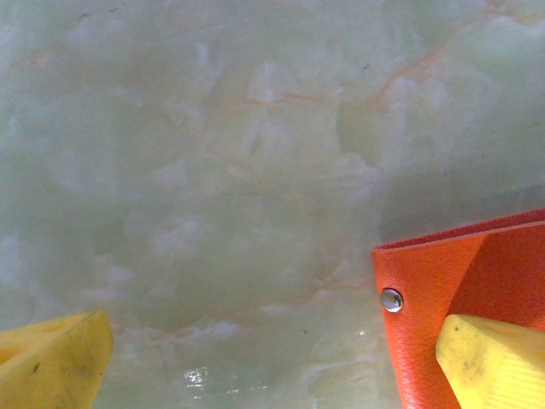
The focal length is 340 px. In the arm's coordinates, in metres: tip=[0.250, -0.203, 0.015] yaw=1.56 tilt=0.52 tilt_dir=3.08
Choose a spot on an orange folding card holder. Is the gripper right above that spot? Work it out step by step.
Orange folding card holder: at (483, 268)
Spot straight below the gripper: (276, 304)
Offset right in the image ≈ 0.056 m
Offset up in the image ≈ 0.013 m
Image right, in the arm's axes = (cos(yaw), sin(yaw)) = (cos(1.56), sin(1.56)) = (0.011, 1.000)
Image up, in the arm's axes = (-sin(yaw), cos(yaw)) = (-1.000, 0.011)
Move = offset right × image right + offset up × image up = 0.056 × (0.011, 1.000) + 0.013 × (-1.000, 0.011) = (-0.012, 0.056) m
Target = tip + move = (0.250, -0.203) + (-0.012, 0.056) = (0.238, -0.147) m
Distance to move = √((-0.012)² + 0.056²) = 0.057 m
Lined up (within 0.02 m)? 0.057 ≥ 0.02, so no
